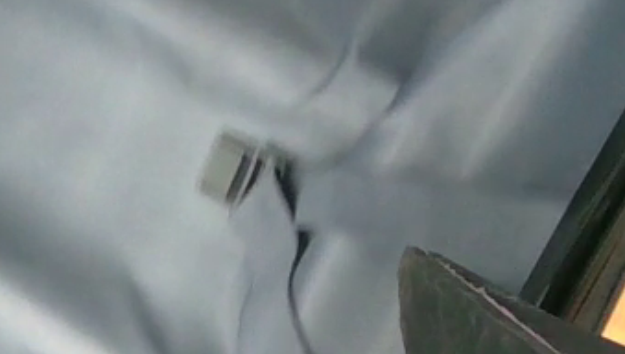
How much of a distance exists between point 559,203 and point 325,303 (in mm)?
82

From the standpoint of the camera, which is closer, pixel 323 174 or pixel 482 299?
pixel 482 299

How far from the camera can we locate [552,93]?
0.247m

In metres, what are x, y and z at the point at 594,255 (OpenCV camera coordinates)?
(0.064, 0.018, 0.199)

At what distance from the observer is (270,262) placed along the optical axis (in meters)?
0.287

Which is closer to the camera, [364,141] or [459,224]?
[459,224]

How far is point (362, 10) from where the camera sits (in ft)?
1.003

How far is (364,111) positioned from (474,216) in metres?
0.071

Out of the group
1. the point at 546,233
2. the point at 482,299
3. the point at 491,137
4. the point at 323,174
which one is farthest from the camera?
the point at 323,174

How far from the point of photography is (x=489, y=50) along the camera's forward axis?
267 millimetres

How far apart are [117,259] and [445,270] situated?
207 millimetres

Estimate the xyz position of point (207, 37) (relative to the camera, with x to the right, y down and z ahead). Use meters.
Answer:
(-0.042, -0.055, 0.308)

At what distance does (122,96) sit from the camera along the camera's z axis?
1.052 ft

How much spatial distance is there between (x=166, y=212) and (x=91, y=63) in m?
0.071

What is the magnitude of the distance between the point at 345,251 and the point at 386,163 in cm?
3.2

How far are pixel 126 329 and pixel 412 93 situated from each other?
0.139 metres

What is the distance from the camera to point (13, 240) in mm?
315

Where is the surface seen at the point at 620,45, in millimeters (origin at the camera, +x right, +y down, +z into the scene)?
(83, -36, 234)

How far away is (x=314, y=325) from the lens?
0.264 meters

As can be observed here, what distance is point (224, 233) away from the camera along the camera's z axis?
30.9 centimetres

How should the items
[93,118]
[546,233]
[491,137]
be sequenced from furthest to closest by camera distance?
[93,118] → [491,137] → [546,233]

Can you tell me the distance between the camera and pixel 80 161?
32.2 centimetres

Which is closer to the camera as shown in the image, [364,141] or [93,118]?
[364,141]
